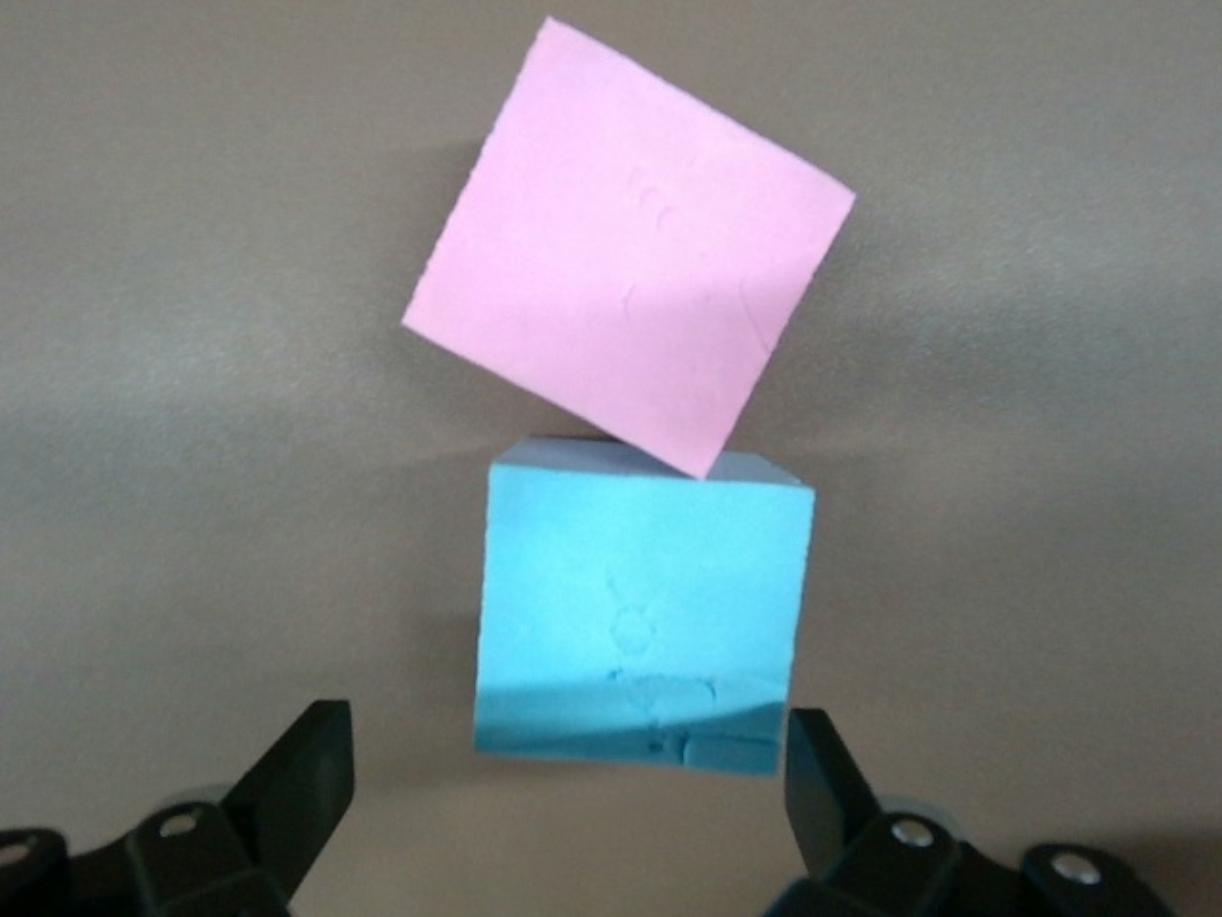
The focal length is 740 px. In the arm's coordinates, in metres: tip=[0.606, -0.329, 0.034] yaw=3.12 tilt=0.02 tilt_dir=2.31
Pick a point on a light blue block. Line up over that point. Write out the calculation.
Light blue block: pixel (642, 583)
Where the gripper would land: (577, 675)
Error right in the image ≈ 0.015 m
Error up in the image ≈ 0.042 m
Image right, in the arm's axes = (cos(yaw), sin(yaw)) = (cos(3.12), sin(3.12)) = (-1.000, 0.022)
Image up, in the arm's axes = (-sin(yaw), cos(yaw)) = (-0.022, -1.000)
Move = error right × image right + error up × image up = 0.015 × (-1.000, 0.022) + 0.042 × (-0.022, -1.000) = (-0.016, -0.042) m
Goal = tip + move = (0.606, -0.329) + (-0.016, -0.042) = (0.590, -0.371) m
Distance to move = √((-0.016)² + (-0.042)²) = 0.045 m
Lined up before the move (within 0.02 m)? 0.045 ≥ 0.02, so no
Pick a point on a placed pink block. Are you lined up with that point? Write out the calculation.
Placed pink block: pixel (631, 249)
Where the gripper would land: (577, 675)
Error right in the image ≈ 0.014 m
Error up in the image ≈ 0.104 m
Image right, in the arm's axes = (cos(yaw), sin(yaw)) = (cos(3.12), sin(3.12)) = (-1.000, 0.022)
Image up, in the arm's axes = (-sin(yaw), cos(yaw)) = (-0.022, -1.000)
Move = error right × image right + error up × image up = 0.014 × (-1.000, 0.022) + 0.104 × (-0.022, -1.000) = (-0.016, -0.104) m
Goal = tip + move = (0.606, -0.329) + (-0.016, -0.104) = (0.590, -0.433) m
Distance to move = √((-0.016)² + (-0.104)²) = 0.105 m
Lined up (within 0.02 m)? 0.105 ≥ 0.02, so no
